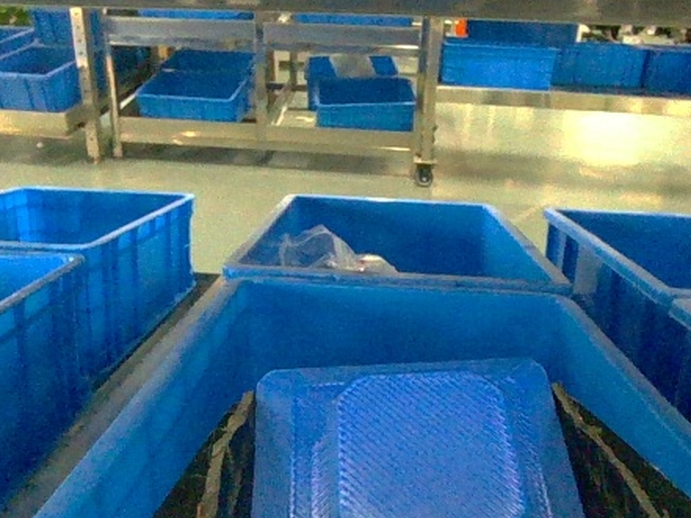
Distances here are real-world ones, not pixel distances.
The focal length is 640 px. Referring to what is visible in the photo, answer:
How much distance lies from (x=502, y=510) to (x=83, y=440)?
608mm

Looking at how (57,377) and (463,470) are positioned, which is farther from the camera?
(57,377)

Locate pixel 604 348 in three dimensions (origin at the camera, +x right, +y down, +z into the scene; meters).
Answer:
(0.194, 0.067, 0.473)

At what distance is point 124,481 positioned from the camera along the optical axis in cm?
31.3

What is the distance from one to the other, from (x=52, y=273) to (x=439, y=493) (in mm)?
594

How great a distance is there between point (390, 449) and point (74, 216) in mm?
1117

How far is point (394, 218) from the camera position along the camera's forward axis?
3.395 ft

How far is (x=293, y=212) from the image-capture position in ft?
3.332

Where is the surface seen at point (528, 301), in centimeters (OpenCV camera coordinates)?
(17.2, 4.0, 59.6)

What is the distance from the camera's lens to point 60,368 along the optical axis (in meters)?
0.602

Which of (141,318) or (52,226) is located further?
(52,226)

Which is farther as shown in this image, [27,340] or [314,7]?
[314,7]

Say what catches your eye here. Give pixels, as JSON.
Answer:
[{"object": "clear plastic bag", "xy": [323, 251]}]

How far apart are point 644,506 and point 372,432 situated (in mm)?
32

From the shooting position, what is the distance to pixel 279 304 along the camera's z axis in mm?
613

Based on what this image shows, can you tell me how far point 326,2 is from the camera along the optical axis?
89.8cm

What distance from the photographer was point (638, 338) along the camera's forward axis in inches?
26.20

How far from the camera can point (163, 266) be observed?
92.8cm
